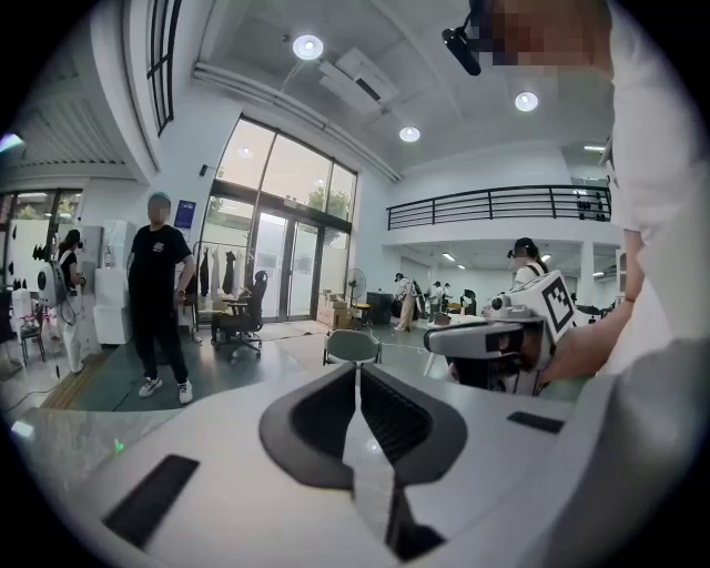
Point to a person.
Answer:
(158, 294)

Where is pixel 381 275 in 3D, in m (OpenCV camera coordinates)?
(0.711, -0.190, 5.106)

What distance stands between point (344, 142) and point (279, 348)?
491.7 centimetres

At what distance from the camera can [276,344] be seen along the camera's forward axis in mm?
2424

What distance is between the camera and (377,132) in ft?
12.69

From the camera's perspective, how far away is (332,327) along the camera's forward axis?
11.538ft

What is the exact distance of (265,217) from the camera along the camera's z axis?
3136mm

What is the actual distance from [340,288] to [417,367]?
290.9cm

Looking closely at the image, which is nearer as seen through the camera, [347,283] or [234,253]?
[234,253]

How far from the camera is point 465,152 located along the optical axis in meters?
3.53

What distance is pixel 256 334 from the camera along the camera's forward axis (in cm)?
262.8

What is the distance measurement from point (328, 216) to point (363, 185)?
4.916 ft

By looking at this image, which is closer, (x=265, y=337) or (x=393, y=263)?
(x=265, y=337)

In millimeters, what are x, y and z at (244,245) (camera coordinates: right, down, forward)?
(-2198, -702, 2857)

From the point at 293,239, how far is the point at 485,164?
5.20 metres

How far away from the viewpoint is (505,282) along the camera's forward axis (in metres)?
4.51

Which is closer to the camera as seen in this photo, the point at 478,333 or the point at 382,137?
the point at 478,333

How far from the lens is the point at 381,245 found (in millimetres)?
5070
